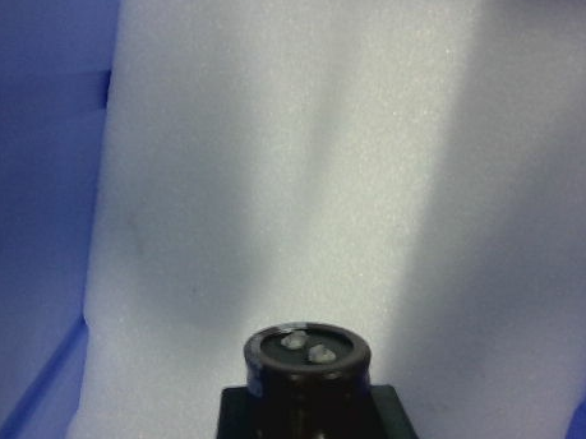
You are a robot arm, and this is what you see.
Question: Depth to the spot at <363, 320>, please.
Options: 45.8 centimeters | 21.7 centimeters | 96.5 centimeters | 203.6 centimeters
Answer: 21.7 centimeters

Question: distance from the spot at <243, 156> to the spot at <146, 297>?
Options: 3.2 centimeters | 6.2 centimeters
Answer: 6.2 centimeters

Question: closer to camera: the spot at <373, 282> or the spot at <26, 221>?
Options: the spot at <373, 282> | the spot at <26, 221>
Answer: the spot at <26, 221>

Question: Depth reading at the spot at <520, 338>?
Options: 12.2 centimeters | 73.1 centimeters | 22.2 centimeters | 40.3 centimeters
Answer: 22.2 centimeters

